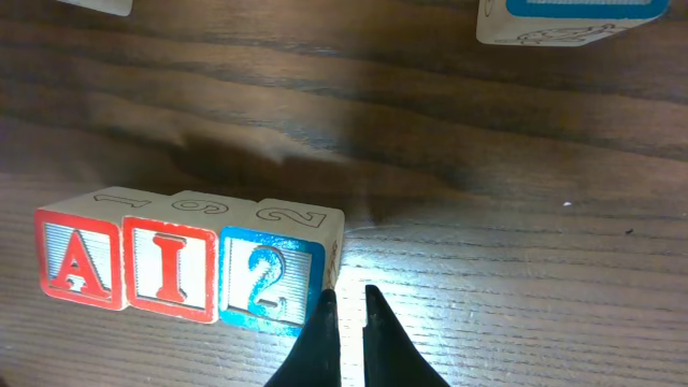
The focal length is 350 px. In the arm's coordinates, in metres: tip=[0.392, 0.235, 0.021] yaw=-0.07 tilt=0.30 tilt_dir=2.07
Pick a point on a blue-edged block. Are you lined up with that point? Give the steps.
Blue-edged block: at (271, 263)
Where the gripper would land: (354, 277)
Gap right in the image ≈ -0.017 m
Gap up in the image ≈ 0.017 m
Image right, in the arm's axes = (cos(yaw), sin(yaw)) = (cos(-0.07), sin(-0.07)) = (0.998, -0.070)
Image up, in the arm's axes = (-sin(yaw), cos(yaw)) = (0.070, 0.998)
Move = gap right · image right + gap up · image up = -0.017 · (0.998, -0.070) + 0.017 · (0.070, 0.998) = (-0.016, 0.018) m
Goal = tip + move = (0.392, 0.235) + (-0.016, 0.018) = (0.376, 0.253) m
Distance to move = √((-0.016)² + 0.018²) = 0.024 m
Lined up (within 0.02 m)? 0.024 ≥ 0.02, so no
